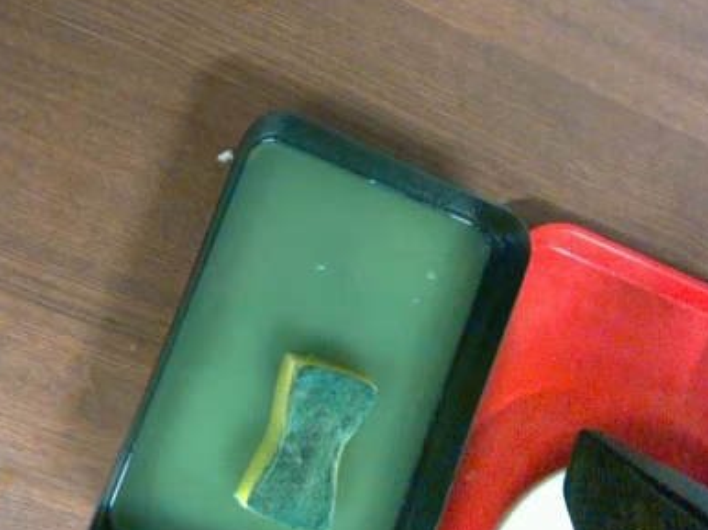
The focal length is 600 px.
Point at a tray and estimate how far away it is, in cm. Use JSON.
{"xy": [204, 309], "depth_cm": 35.9}
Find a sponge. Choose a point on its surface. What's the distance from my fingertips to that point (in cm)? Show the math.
Where the fingertips would meet: pixel (273, 467), depth ~ 9.5 cm
Sponge: pixel (307, 444), depth ~ 34.3 cm
Forward = object depth - fingertip depth = 34.3 - 9.5 = 24.8 cm
Right of the fingertips ~ 1.7 cm
Down from the fingertips ~ 7.5 cm
Straight-line distance = sqrt(forward**2 + right**2 + down**2) = sqrt(24.8**2 + 1.7**2 + 7.5**2) = 26.0 cm
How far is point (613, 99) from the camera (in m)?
0.42
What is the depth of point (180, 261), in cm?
36.1
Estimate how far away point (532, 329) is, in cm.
40.0
